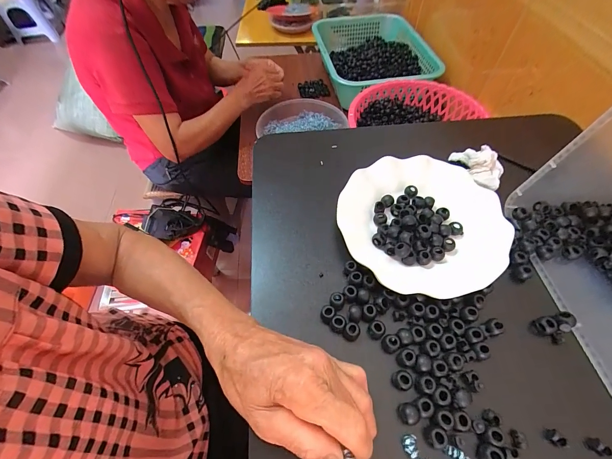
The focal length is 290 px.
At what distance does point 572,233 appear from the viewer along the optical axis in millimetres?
308

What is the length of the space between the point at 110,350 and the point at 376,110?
0.672 m

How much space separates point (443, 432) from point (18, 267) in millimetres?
342

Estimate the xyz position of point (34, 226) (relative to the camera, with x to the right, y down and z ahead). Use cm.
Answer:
(-21.4, -0.3, 22.6)

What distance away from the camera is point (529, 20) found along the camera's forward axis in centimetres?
50.0

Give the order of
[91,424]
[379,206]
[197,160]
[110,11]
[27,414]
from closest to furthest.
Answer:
[27,414]
[91,424]
[379,206]
[110,11]
[197,160]

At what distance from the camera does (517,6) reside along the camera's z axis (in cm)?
48.7

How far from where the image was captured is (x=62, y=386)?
8.07 inches

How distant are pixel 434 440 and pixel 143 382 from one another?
28.5 cm

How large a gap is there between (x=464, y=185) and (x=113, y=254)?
15.89 inches

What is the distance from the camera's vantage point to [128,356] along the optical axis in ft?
0.936

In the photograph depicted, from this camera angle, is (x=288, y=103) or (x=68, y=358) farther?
(x=288, y=103)

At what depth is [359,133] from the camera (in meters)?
0.433

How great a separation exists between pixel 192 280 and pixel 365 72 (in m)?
0.770

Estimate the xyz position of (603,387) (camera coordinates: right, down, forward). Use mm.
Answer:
(253, 135, 244)

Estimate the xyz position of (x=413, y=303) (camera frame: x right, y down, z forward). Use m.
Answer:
(0.104, 0.071, 0.276)

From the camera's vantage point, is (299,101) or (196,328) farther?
(299,101)

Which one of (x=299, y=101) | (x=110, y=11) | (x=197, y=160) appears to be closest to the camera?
(x=110, y=11)

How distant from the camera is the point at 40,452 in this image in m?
0.175

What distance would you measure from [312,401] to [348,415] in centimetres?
2.4

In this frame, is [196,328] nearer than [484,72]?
Yes

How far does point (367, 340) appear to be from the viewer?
0.279 metres

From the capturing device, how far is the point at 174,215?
0.791 metres
